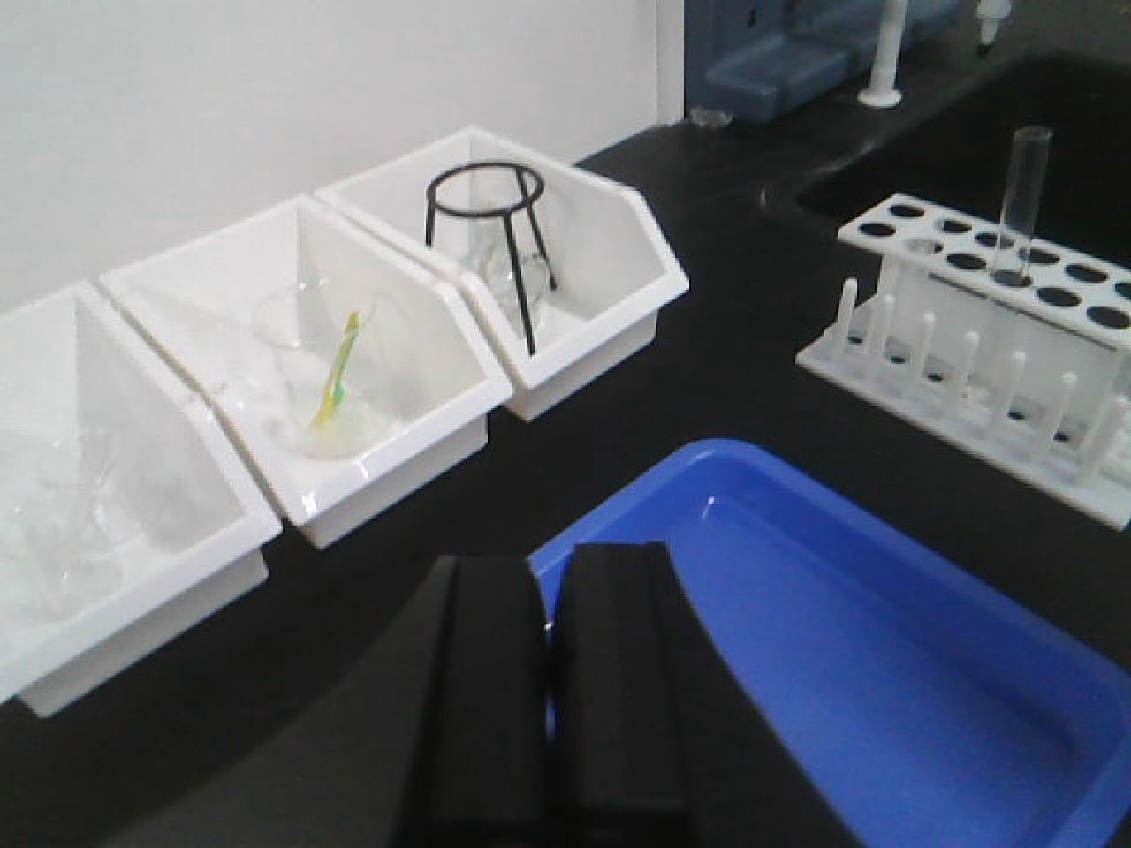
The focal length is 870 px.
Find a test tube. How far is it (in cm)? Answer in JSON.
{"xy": [1031, 140], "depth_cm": 48.1}
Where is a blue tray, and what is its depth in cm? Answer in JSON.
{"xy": [948, 719], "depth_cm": 41.7}
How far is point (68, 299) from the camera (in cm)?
56.3
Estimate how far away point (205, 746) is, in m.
0.436
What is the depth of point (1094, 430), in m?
0.510
